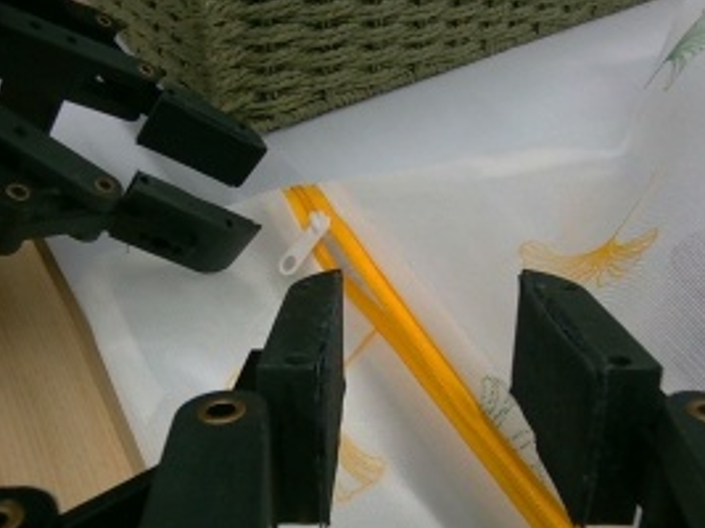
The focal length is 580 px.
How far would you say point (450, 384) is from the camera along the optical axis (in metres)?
0.17

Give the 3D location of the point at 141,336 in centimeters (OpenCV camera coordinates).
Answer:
(-6.7, 2.3, 18.5)

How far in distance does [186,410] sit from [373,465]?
99 mm

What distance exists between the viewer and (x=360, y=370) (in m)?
0.18

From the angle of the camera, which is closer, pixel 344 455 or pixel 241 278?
pixel 344 455

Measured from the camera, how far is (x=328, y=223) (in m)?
0.20

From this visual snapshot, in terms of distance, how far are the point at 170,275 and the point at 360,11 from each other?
0.14 m

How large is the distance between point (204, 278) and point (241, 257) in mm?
15

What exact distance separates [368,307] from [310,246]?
0.094ft

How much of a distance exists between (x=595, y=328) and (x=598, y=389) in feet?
0.04

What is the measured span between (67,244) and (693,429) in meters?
0.21

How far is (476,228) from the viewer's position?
224 millimetres

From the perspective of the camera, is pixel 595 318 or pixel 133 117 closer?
pixel 595 318

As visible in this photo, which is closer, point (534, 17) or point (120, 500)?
point (120, 500)

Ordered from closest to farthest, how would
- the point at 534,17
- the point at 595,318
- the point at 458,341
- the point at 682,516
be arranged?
the point at 682,516 < the point at 595,318 < the point at 458,341 < the point at 534,17

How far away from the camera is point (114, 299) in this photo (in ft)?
0.64

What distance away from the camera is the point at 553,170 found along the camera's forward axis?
25.0 cm

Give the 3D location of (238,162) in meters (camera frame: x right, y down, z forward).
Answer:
(-0.040, -0.036, 0.210)

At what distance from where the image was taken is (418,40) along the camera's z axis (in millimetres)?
278

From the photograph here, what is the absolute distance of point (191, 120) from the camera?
197 millimetres

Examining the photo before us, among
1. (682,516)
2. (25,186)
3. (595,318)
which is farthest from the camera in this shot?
(25,186)

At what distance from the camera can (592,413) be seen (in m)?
0.07

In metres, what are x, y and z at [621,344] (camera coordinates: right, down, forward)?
(0.036, 0.011, 0.075)
